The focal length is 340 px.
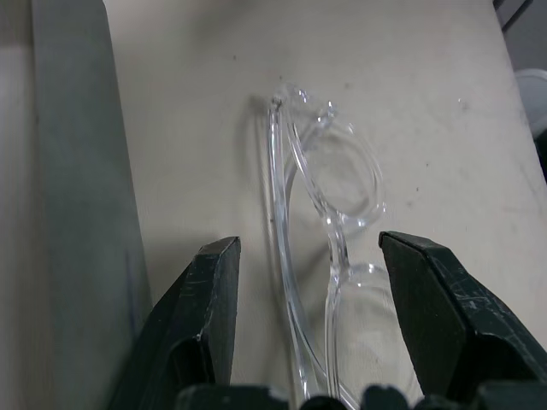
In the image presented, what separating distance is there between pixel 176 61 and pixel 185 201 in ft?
0.205

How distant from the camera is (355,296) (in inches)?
4.89

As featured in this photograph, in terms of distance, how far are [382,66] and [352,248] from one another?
9.3 cm

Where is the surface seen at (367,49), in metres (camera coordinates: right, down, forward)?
(0.046, -0.077, 0.163)

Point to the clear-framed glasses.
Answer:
[333,179]

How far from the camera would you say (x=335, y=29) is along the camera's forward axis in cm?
16.2

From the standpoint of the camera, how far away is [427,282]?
74 millimetres

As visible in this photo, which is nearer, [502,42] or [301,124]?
[301,124]

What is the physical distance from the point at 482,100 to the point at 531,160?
3.7 centimetres

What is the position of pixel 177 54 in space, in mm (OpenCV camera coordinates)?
(-41, -65, 142)

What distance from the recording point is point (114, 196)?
10.8 cm

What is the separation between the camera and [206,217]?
0.404 feet

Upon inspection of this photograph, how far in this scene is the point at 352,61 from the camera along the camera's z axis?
0.522 feet

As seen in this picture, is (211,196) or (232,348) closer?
(232,348)

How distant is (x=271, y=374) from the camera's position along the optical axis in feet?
0.357

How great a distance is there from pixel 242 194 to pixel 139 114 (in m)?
0.050

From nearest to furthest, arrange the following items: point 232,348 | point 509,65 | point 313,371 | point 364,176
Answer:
point 232,348 < point 313,371 < point 364,176 < point 509,65

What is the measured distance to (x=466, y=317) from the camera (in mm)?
62
